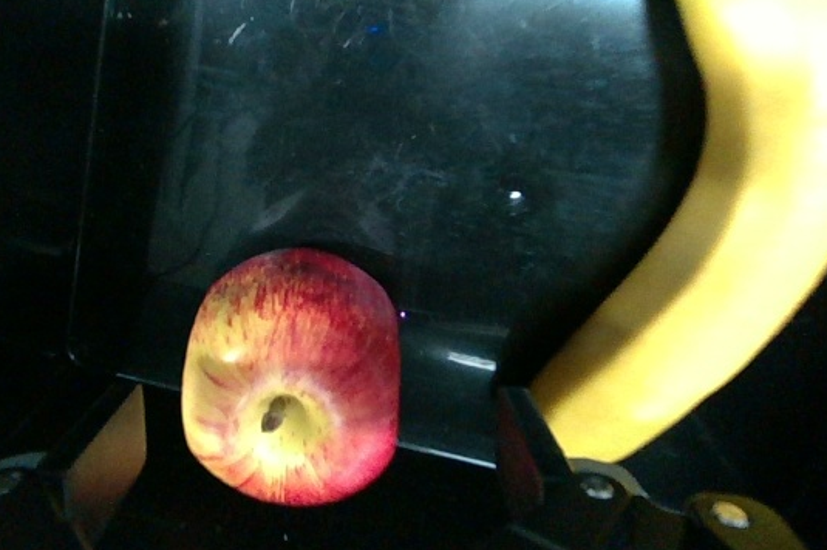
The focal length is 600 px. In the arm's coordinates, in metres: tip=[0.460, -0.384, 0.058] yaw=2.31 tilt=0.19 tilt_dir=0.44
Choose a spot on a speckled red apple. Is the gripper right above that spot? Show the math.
Speckled red apple: at (294, 377)
Going straight down, the gripper lands at: (319, 419)
Gap right in the image ≈ -0.006 m
Gap up in the image ≈ 0.014 m
Image right, in the arm's axes = (cos(yaw), sin(yaw)) = (cos(2.31), sin(2.31)) = (-0.674, 0.739)
Image up, in the arm's axes = (-sin(yaw), cos(yaw)) = (-0.739, -0.674)
Move = gap right * image right + gap up * image up = -0.006 * (-0.674, 0.739) + 0.014 * (-0.739, -0.674) = (-0.006, -0.014) m
Goal = tip + move = (0.460, -0.384) + (-0.006, -0.014) = (0.454, -0.398) m
Length of the move = sqrt((-0.006)^2 + (-0.014)^2) = 0.015 m
Lined up (within 0.02 m)? 0.015 < 0.02, so yes
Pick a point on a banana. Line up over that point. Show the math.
Banana: at (739, 204)
Going straight down, the gripper lands at: (319, 419)
Gap right in the image ≈ 0.120 m
Gap up in the image ≈ 0.053 m
Image right, in the arm's axes = (cos(yaw), sin(yaw)) = (cos(2.31), sin(2.31)) = (-0.674, 0.739)
Image up, in the arm's axes = (-sin(yaw), cos(yaw)) = (-0.739, -0.674)
Move = gap right * image right + gap up * image up = 0.120 * (-0.674, 0.739) + 0.053 * (-0.739, -0.674) = (-0.120, 0.053) m
Goal = tip + move = (0.460, -0.384) + (-0.120, 0.053) = (0.340, -0.331) m
Length of the move = sqrt((-0.120)^2 + 0.053^2) = 0.131 m
Lined up before moving (within 0.02 m)? 0.131 >= 0.02, so no
